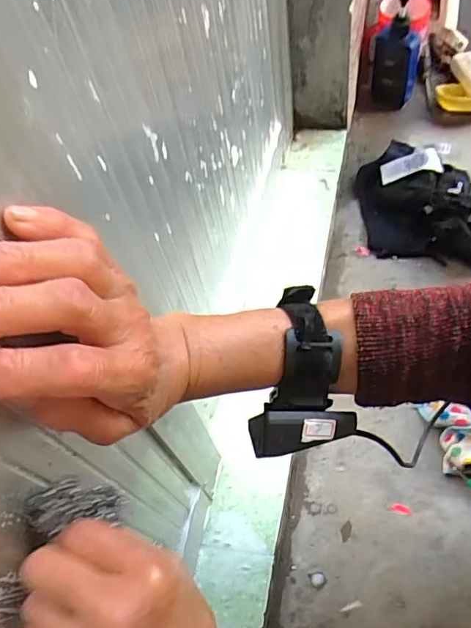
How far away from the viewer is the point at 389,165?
82.5 cm

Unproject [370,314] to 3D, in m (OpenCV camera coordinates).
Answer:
(0.086, 0.005, 0.316)

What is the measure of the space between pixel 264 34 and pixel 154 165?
1.143 feet

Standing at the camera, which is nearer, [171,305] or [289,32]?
[171,305]

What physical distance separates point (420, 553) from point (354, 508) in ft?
0.309

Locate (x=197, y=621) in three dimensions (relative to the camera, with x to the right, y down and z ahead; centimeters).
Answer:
(-2.0, 16.0, 23.5)

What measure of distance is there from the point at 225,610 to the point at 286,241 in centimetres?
60.6

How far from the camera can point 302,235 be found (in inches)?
35.30

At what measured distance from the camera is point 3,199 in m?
0.223

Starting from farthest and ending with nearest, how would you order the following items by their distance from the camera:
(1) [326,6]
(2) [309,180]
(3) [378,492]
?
(2) [309,180] → (1) [326,6] → (3) [378,492]

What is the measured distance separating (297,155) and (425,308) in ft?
2.018

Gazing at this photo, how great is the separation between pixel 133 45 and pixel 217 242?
0.239 meters

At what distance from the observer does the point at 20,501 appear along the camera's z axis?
244 mm

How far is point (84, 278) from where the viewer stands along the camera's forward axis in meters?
0.221

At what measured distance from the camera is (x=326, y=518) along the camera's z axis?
0.572 metres

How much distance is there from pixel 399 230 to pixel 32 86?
2.012ft

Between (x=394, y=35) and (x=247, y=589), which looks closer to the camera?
(x=247, y=589)

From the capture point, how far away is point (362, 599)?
512 mm

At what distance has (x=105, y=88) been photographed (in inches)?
14.07

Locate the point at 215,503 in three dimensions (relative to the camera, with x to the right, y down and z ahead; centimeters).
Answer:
(-2.2, 23.2, 57.7)

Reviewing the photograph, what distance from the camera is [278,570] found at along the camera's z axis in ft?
1.785

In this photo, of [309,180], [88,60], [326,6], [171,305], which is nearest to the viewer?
[88,60]

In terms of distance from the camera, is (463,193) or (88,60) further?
(463,193)
